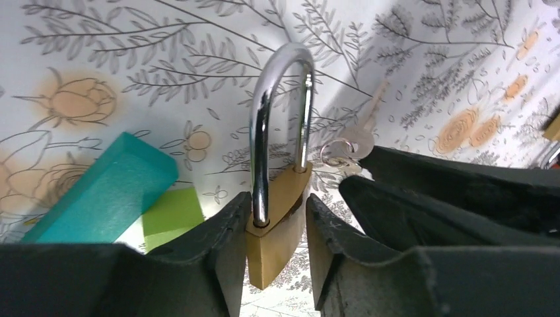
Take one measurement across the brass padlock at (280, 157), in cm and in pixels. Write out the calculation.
Actual size: about 10.6 cm
Edges: (276, 276), (284, 45)
Size in the image = sqrt((284 - 276)^2 + (276 - 45)^2) = 231 px
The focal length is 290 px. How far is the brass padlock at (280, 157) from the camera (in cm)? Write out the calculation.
Depth = focal length * actual size / size in the image = 290 * 10.6 / 231 = 13.3 cm
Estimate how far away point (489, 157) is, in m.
0.268
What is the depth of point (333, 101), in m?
0.145
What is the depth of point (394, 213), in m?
0.123
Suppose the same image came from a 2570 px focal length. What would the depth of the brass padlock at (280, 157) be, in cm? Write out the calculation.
Depth = focal length * actual size / size in the image = 2570 * 10.6 / 231 = 117.9 cm
